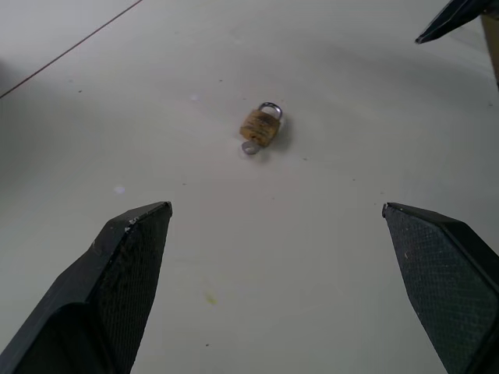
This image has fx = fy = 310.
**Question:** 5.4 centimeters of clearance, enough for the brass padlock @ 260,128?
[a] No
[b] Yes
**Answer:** [b] Yes

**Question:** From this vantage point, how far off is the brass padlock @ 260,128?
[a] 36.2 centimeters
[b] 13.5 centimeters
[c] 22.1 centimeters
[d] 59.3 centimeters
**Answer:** [c] 22.1 centimeters

